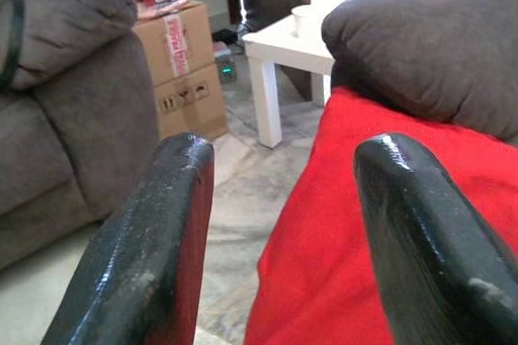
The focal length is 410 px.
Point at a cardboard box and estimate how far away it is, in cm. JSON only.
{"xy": [177, 40], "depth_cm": 107.8}
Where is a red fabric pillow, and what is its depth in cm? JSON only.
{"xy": [317, 314], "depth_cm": 45.1}
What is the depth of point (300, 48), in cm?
94.5
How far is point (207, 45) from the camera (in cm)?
114.1
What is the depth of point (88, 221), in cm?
91.0
